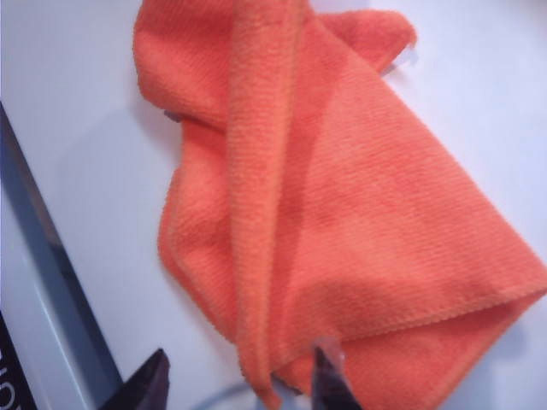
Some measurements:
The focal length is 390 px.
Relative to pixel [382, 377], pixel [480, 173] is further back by 2.6 centimetres.
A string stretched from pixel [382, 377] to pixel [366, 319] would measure 2.5 centimetres.
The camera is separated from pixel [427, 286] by 15.0 centimetres.
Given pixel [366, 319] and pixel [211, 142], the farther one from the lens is pixel [211, 142].
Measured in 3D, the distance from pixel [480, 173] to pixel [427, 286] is 6.6 centimetres.
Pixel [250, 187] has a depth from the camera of 14.1 centimetres.
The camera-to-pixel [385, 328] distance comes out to 15.0 centimetres.
